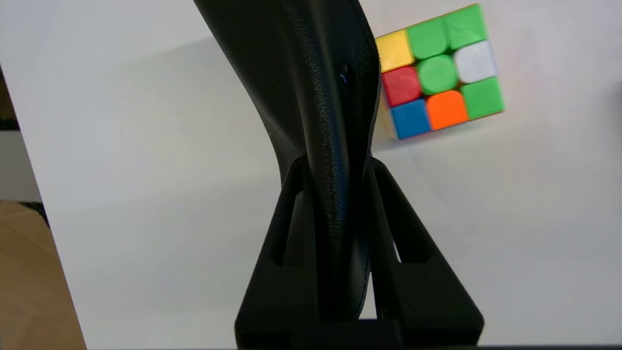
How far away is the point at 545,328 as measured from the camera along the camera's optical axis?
8.67 inches

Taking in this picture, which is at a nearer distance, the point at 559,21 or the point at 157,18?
the point at 559,21

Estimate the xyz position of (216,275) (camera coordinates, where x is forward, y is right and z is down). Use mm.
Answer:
(263, -77, 82)

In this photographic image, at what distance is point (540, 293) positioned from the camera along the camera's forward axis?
218mm

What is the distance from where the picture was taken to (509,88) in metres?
0.21

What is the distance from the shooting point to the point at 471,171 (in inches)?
8.54

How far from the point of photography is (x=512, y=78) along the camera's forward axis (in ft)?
0.68

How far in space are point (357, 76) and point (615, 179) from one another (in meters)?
0.21

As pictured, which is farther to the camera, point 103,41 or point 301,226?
point 103,41

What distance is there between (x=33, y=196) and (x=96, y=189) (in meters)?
1.09

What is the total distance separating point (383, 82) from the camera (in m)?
0.17

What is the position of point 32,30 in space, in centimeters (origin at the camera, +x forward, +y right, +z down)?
(26.6, -22.8, -11.8)

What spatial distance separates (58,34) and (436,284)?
33.1cm

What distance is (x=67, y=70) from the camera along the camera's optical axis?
265mm

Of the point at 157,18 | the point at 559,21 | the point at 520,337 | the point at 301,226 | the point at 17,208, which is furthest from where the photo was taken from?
the point at 17,208

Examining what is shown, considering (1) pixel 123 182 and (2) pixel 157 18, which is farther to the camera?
(1) pixel 123 182

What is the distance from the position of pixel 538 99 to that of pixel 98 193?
34.0cm

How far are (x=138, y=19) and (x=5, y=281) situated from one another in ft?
5.93

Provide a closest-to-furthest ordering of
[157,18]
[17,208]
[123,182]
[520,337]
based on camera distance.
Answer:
[520,337], [157,18], [123,182], [17,208]

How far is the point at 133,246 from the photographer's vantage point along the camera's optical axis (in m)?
0.27

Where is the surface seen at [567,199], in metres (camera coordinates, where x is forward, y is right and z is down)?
(0.208, 0.169, 0.016)

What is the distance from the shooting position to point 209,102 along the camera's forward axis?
246mm

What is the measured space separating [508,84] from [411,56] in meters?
0.09
